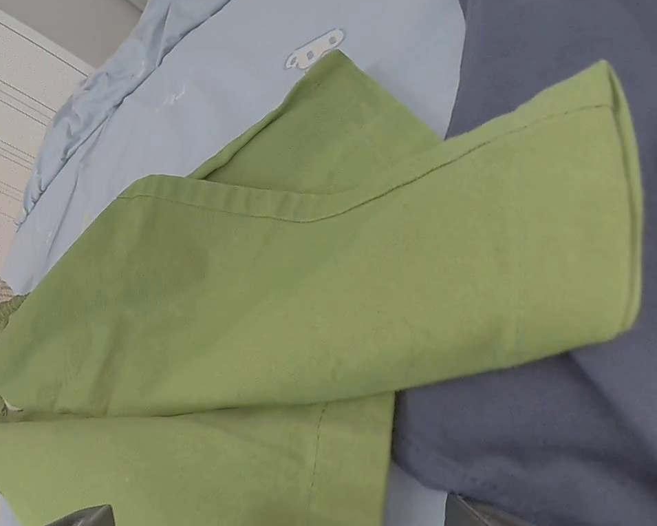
<question>Taking depth into account, what's the distance between the point at (x=381, y=72) and the point at (x=272, y=158) (inches)? A rough figure will do.</question>
<answer>3 inches.</answer>
<question>Could you estimate how far the point at (x=554, y=321) is from the camera (inches)? A rough figure will do.</question>
<answer>3 inches.</answer>
<question>i need the depth for the point at (x=272, y=158)
Give it in inches. A rough figure will do.</question>
<answer>8 inches.</answer>
<question>For this image, determine the depth of the point at (x=115, y=500). Give it in inches. A rough figure will do.</question>
<answer>5 inches.</answer>
<question>If you measured from the camera, would the point at (x=78, y=454) or the point at (x=42, y=290) be closer?</question>
<answer>The point at (x=78, y=454).</answer>
<question>Give the depth of the point at (x=157, y=166) relative to the camera. Give it in inches. A rough figure will do.</question>
<answer>13 inches.</answer>
<question>So how far is the point at (x=554, y=321) from the point at (x=157, y=166) (inches)? A rough figure will do.</question>
<answer>14 inches.</answer>
<question>What's the depth to the point at (x=381, y=72) (inches)? A rough figure will do.</question>
<answer>8 inches.</answer>
